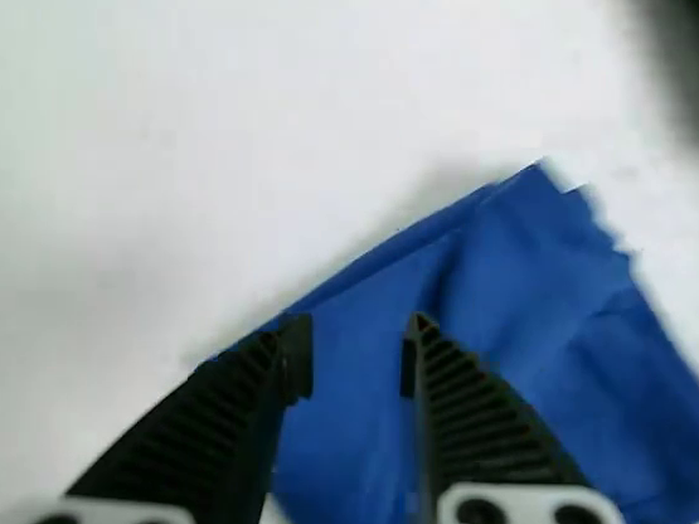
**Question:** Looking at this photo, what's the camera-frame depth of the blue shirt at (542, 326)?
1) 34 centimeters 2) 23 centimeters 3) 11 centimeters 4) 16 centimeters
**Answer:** 2) 23 centimeters

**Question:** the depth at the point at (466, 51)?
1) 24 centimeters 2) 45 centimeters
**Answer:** 1) 24 centimeters

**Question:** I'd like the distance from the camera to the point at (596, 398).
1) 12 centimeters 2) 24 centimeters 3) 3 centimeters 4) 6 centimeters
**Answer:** 2) 24 centimeters

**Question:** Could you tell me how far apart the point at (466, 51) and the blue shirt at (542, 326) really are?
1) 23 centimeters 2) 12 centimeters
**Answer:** 2) 12 centimeters

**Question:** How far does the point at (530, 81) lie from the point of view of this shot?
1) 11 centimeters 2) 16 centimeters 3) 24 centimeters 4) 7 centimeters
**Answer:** 3) 24 centimeters

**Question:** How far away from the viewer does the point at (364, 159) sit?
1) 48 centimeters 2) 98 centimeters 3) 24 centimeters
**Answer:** 3) 24 centimeters

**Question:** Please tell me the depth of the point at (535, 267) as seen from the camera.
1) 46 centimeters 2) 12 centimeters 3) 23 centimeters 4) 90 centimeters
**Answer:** 3) 23 centimeters

